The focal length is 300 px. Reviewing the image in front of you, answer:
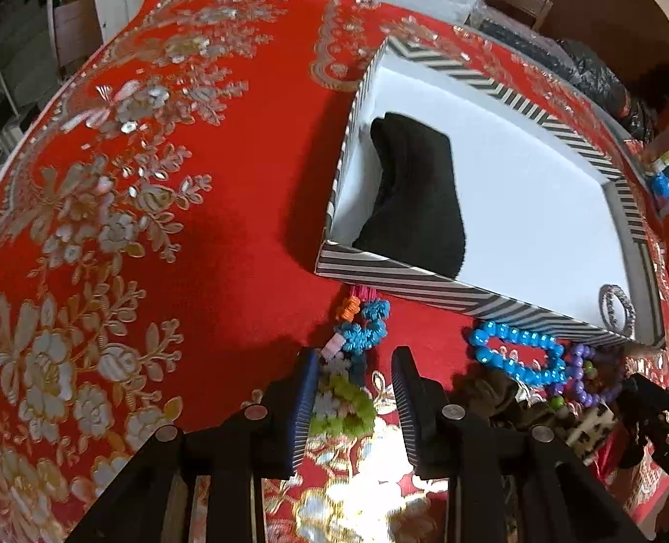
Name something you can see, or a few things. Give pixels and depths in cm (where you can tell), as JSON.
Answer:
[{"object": "green-and-white bead bracelet", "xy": [344, 404]}, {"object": "purple bead bracelet", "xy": [591, 374]}, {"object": "blue bead bracelet", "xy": [517, 355]}, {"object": "silver bracelet", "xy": [618, 305]}, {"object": "striped-rim white box", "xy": [434, 286], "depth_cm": 12.8}, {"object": "blue flower-bead strand", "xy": [363, 329]}]

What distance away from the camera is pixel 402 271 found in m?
0.122

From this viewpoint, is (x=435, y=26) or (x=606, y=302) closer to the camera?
(x=606, y=302)

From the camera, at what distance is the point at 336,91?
21.5 centimetres

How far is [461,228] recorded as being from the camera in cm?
14.5

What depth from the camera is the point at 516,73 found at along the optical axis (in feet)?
1.114

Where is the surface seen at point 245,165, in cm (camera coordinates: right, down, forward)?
(-5.5, -6.4, 17.0)

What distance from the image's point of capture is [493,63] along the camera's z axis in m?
0.330

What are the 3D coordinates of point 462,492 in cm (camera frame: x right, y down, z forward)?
(2.6, 4.7, 4.7)

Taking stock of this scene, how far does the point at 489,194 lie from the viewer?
19.6cm

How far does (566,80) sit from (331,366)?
2.802 ft

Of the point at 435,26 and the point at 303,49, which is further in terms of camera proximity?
the point at 435,26

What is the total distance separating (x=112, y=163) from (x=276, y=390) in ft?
0.617

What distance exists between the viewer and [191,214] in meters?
0.153

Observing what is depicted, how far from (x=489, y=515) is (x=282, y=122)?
0.225m

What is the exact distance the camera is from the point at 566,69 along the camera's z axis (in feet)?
1.459

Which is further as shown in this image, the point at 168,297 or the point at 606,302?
the point at 606,302

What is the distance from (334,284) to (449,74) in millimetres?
233
